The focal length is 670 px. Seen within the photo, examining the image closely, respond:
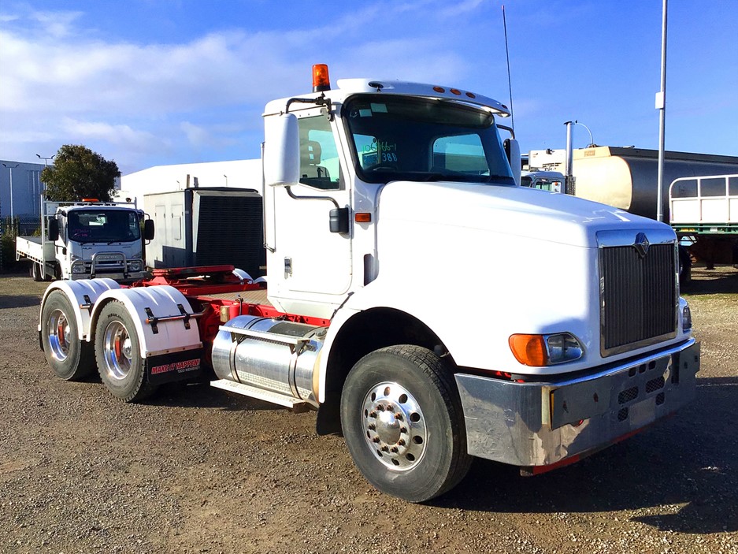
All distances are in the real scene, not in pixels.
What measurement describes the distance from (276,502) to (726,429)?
3.92 metres

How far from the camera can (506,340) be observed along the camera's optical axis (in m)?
3.70

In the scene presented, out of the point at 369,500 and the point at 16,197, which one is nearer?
the point at 369,500

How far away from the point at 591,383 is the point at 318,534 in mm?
1795

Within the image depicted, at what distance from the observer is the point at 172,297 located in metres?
6.74

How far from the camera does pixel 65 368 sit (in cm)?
766

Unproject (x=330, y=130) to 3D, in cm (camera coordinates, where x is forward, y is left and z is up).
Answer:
(493, 29, 109)

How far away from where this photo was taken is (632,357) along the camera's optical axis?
13.7 feet

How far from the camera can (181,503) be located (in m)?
4.31

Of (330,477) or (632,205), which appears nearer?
(330,477)

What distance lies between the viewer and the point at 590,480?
4659 mm

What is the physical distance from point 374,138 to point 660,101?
549 inches

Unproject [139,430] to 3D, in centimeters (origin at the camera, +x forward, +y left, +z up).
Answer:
(585, 202, -135)

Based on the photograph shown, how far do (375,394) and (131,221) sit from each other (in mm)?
14600

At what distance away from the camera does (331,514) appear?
4129 millimetres

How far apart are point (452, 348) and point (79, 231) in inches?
603

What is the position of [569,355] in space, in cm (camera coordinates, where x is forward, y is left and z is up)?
(374, -113, -44)

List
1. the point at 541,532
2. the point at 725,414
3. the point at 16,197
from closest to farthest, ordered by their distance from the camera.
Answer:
the point at 541,532, the point at 725,414, the point at 16,197

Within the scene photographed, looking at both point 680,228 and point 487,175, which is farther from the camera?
point 680,228

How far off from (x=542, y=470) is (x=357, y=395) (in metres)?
1.30

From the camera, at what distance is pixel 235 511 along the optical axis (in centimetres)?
420

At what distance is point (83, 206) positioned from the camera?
1725cm

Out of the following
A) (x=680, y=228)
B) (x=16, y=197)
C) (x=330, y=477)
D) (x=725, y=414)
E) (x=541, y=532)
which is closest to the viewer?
(x=541, y=532)
